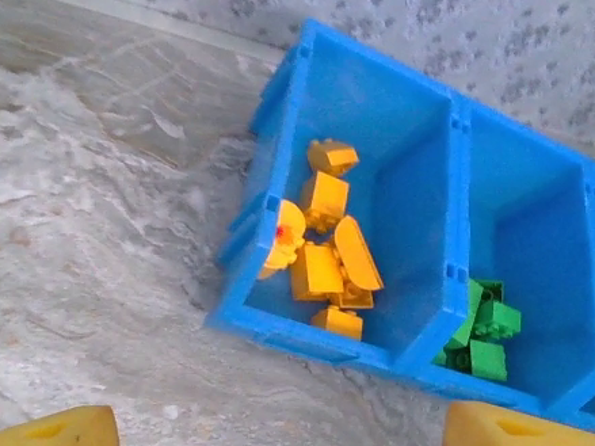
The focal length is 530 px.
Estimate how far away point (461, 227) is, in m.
0.40
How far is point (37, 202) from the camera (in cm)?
39.7
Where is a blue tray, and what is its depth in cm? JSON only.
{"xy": [298, 330], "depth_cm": 38.3}
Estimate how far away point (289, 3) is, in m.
0.52
